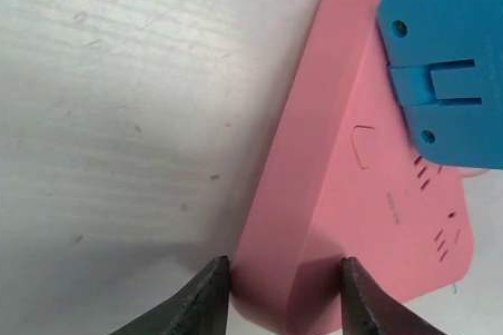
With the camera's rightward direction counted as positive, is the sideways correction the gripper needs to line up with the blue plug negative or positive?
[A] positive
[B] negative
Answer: A
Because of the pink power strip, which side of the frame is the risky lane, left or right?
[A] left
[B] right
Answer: B
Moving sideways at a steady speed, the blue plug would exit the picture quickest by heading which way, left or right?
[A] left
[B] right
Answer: B
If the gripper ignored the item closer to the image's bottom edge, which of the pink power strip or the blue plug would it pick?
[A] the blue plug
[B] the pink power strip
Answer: A
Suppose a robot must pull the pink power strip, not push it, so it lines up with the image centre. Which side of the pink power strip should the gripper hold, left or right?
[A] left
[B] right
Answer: A
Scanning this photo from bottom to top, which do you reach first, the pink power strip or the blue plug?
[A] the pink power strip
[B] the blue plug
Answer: A
